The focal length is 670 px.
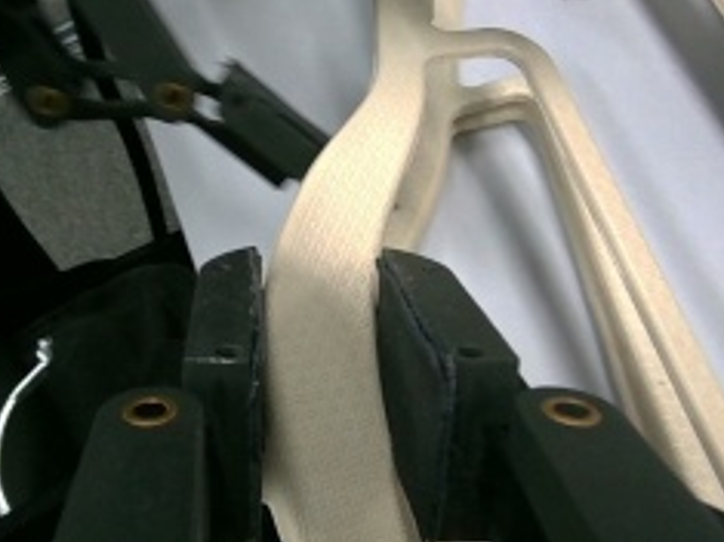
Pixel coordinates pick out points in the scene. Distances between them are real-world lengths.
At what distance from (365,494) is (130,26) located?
88mm

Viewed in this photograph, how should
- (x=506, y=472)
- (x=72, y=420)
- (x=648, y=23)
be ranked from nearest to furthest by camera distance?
(x=506, y=472), (x=648, y=23), (x=72, y=420)

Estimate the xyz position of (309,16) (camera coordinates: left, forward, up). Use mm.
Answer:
(17, 206, 79)

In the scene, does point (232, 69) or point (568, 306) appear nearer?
point (232, 69)

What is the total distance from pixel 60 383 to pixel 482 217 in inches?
7.88

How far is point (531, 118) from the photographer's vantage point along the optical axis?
17.4cm

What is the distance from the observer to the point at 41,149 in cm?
111.2

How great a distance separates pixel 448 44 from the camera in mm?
136

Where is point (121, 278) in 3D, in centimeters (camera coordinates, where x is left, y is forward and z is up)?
(12.1, 32.5, -0.4)

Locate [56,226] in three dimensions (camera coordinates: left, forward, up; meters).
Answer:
(0.502, 1.042, 0.074)

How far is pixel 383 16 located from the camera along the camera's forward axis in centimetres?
13.2

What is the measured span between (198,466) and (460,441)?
0.094 feet

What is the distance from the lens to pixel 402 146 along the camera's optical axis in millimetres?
109

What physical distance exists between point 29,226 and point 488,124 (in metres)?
1.059

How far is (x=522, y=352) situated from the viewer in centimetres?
15.1

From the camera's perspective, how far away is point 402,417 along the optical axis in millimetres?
83

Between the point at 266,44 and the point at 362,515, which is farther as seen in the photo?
the point at 266,44

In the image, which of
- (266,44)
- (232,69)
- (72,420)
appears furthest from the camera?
(72,420)

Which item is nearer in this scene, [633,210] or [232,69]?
[232,69]

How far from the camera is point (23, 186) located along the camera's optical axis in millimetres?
1090

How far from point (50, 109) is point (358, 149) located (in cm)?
6.2

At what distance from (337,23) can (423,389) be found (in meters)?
0.154

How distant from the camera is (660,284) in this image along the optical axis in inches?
5.99
